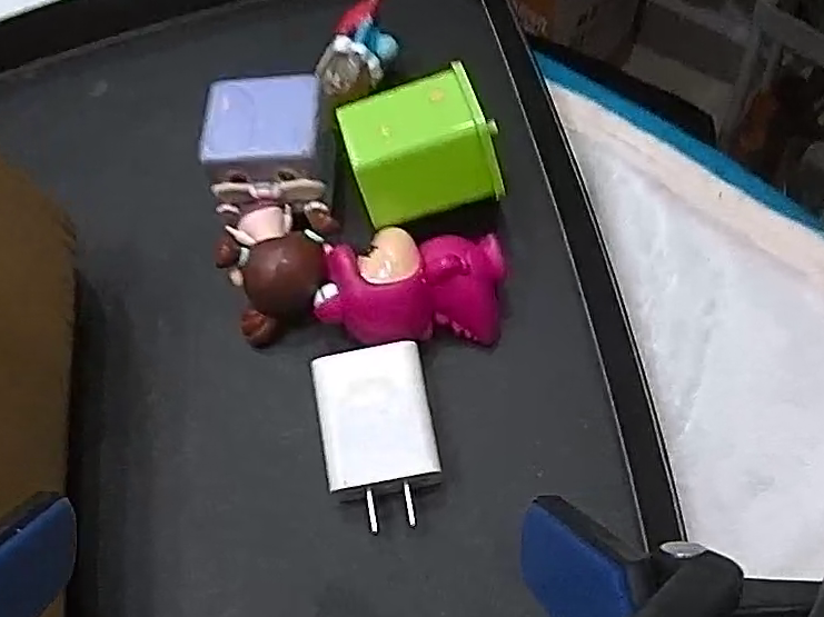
Between the white charger and the black tray, the one that comes first in depth is the white charger.
A gripper closing on the green cube at (418,150) needs an opening of about 5.0cm.
In this image, the depth of the green cube at (418,150) is roughly 26.8cm.
A string stretched from the black tray at (162,195) to the green cube at (418,150) would measure 11.6cm.
Relative to the camera, the lilac cube at (262,122) sits at a depth of 28.8cm.
